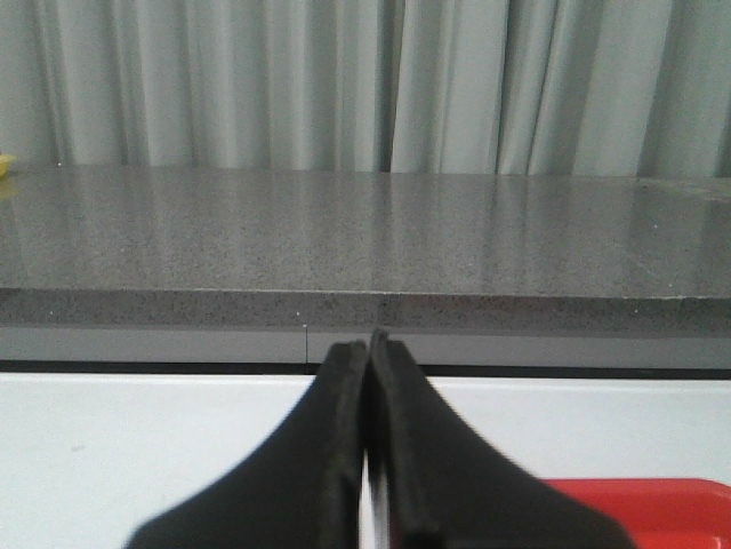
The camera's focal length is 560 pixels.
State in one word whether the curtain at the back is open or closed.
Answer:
Closed
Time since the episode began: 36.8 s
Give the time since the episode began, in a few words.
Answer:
36.8 seconds
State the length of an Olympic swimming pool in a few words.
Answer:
50 metres
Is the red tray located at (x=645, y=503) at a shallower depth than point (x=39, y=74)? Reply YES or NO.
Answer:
YES
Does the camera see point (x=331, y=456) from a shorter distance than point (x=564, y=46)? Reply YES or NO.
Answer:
YES
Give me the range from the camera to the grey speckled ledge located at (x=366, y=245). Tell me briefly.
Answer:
About 705 mm.
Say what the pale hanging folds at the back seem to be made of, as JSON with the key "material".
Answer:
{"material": "fabric"}
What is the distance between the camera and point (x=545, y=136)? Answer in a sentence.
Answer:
It's 1119 mm away.
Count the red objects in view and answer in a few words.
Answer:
One red object
